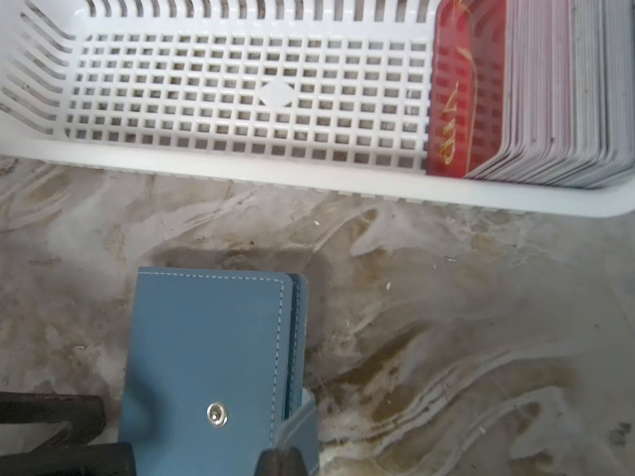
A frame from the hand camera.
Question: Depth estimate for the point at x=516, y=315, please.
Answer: ~16.3 cm

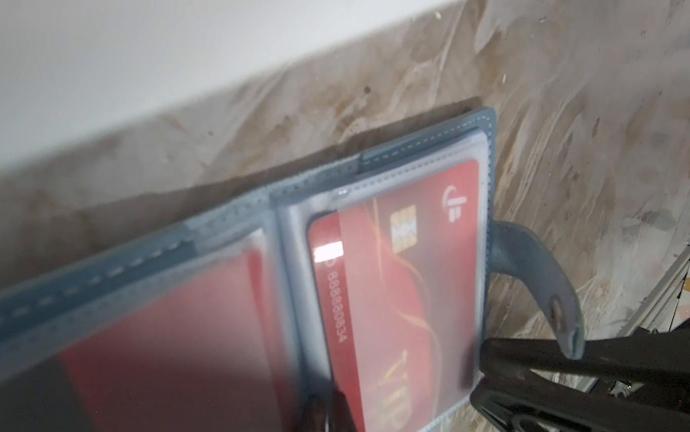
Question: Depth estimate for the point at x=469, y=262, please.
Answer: ~11.2 cm

